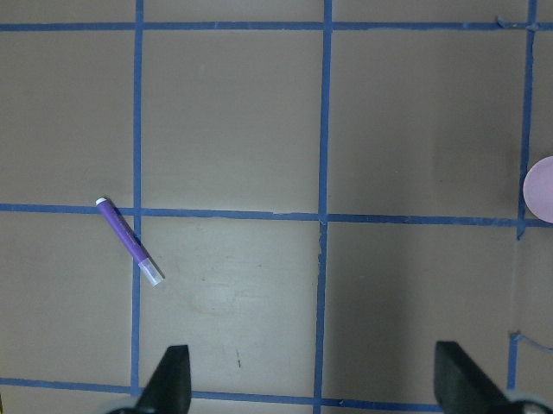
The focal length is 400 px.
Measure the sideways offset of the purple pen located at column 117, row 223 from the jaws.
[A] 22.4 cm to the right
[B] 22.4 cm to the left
B
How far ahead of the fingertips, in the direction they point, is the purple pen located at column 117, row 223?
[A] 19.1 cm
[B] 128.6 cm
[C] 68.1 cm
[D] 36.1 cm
D
